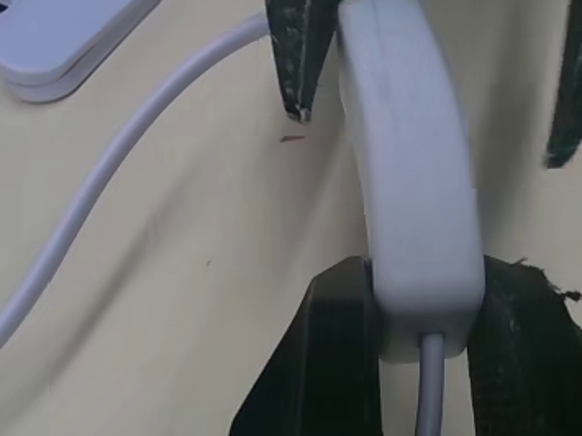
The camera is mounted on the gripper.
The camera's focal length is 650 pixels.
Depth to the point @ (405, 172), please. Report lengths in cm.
8.3 centimeters
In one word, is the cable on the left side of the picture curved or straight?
Curved
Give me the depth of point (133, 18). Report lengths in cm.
22.6 centimeters
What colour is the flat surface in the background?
The flat surface is a pale cream colour.
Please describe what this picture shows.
The picture shows dark gripper fingers around a long white object with a cable at its end, above a pale cream surface on which another cable and part of a white rounded item are visible.
